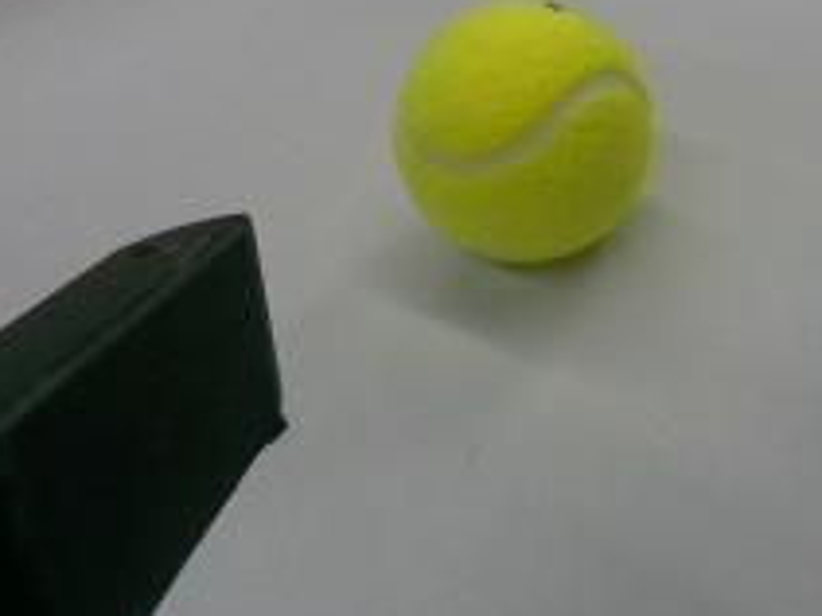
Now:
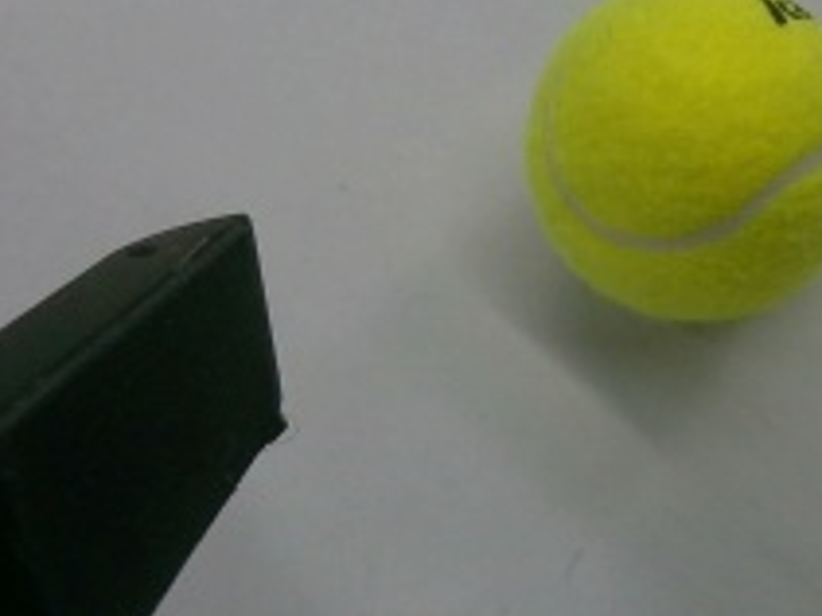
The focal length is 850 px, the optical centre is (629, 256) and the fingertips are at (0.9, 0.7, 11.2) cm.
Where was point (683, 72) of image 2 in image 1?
[488, 35]
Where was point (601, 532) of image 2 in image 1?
[492, 430]
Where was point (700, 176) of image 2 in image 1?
[511, 96]
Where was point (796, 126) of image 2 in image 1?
[575, 59]
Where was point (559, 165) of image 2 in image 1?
[413, 126]
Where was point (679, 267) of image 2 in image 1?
[513, 173]
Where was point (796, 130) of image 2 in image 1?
[575, 61]
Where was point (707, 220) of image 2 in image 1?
[523, 127]
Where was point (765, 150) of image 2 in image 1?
[554, 72]
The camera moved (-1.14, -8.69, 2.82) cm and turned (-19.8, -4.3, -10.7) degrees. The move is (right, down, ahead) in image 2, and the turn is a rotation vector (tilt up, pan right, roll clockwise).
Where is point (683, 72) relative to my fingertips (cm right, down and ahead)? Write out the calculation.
Same point in image 1: (488, 35)
Lens distortion: small
Without the rotation = (488, 35) rotated by (19.8, 4.3, 10.7) degrees = (615, -342)
Shift in y = -342 - 72 = -414 px
Pixels from centre = -342 - 256 = -598 px
Depth = (focal length × move down - pixels from centre × move ahead) / shift = (850 × (-8.69) - (-598) × 2.82) / (-414) = (-7386.5 - (-1686.36)) / (-414) = -5700.14 / (-414) = 13.8 cm
Right of the camera = (x - centre x) × depth / focal length = (683 - 629) × 13.8 / 850 = 0.9 cm
Down from the camera = (y - centre y) × depth / focal length = (72 - 256) × 13.8 / 850 = -3.0 cm
From the fingertips = (right, down, depth) - fingertips = (0.9, -3.0, 13.8) - (0.9, 0.7, 11.2) = (0.0, -3.7, 2.6) cm
If I closed now, would that point be between the fingertips? no
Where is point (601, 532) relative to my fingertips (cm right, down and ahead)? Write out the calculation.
Same point in image 1: (492, 430)
Lens distortion: small
Without the rotation = (492, 430) rotated by (19.8, 4.3, 10.7) degrees = (556, 112)
Shift in y = 112 - 532 = -420 px
Pixels from centre = 112 - 256 = -144 px
Depth = (focal length × move down - pixels from centre × move ahead) / shift = (850 × (-8.69) - (-144) × 2.82) / (-420) = (-7386.5 - (-406.08)) / (-420) = -6980.42 / (-420) = 16.6 cm
Right of the camera = (x - centre x) × depth / focal length = (601 - 629) × 16.6 / 850 = -0.5 cm
Down from the camera = (y - centre y) × depth / focal length = (532 - 256) × 16.6 / 850 = 5.4 cm
From the fingertips = (right, down, depth) - fingertips = (-0.5, 5.4, 16.6) - (0.9, 0.7, 11.2) = (-1.4, 4.7, 5.4) cm
If I closed now, would that point be between the fingertips? no
